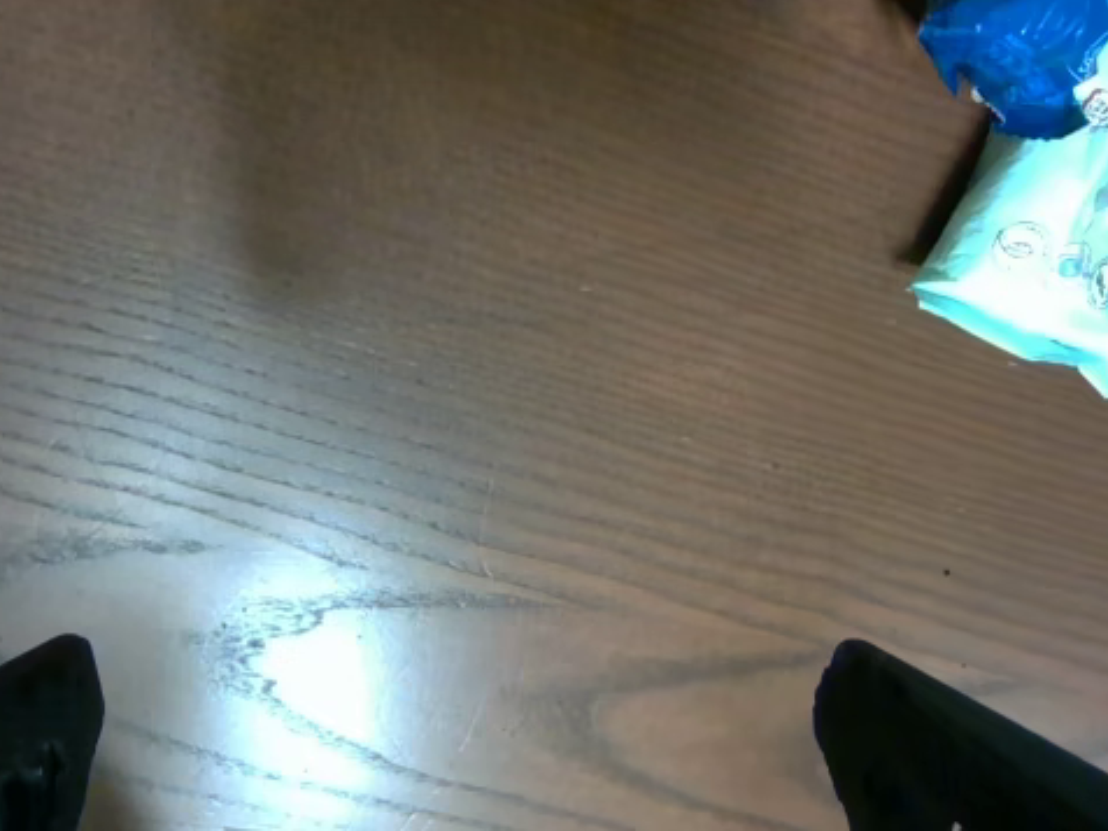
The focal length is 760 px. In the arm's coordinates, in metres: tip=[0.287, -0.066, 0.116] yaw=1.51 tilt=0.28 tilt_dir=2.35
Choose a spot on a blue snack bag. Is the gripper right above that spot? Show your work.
Blue snack bag: pixel (1016, 43)
Where the gripper would land: (367, 422)
Offset right in the picture ≈ 0.150 m
Offset up in the picture ≈ 0.098 m
Picture right, in the arm's axes = (cos(yaw), sin(yaw)) = (cos(1.51), sin(1.51)) = (0.061, 0.998)
Picture up, in the arm's axes = (-sin(yaw), cos(yaw)) = (-0.998, 0.061)
Move = offset right × picture right + offset up × picture up = 0.150 × (0.061, 0.998) + 0.098 × (-0.998, 0.061) = (-0.089, 0.156) m
New position = tip + move = (0.287, -0.066) + (-0.089, 0.156) = (0.198, 0.090) m
Distance to move = √((-0.089)² + 0.156²) = 0.180 m
Lined up (within 0.02 m)? 0.180 ≥ 0.02, so no
